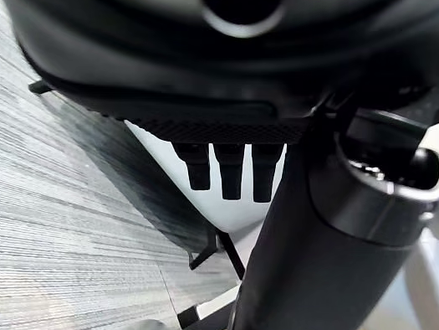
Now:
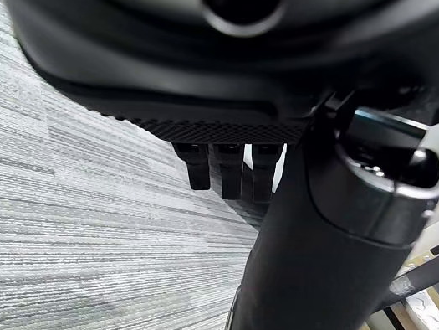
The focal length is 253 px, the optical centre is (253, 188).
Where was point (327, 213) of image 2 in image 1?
on the gripper
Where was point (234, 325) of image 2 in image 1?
on the gripper
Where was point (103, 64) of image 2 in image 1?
on the gripper
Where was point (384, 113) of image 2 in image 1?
on the gripper
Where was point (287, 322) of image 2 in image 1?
on the gripper
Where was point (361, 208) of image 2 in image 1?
on the gripper
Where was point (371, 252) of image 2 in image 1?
on the gripper
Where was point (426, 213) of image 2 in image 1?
on the gripper
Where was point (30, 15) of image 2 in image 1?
on the gripper
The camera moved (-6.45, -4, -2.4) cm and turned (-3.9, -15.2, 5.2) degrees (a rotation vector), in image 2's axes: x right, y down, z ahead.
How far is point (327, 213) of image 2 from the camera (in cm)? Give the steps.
Match in image 1: it moves with the camera, so can't triangulate
Estimated depth ≈ 6.1 cm
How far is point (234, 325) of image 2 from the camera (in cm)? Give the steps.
Match in image 1: it moves with the camera, so can't triangulate
Estimated depth ≈ 10.3 cm
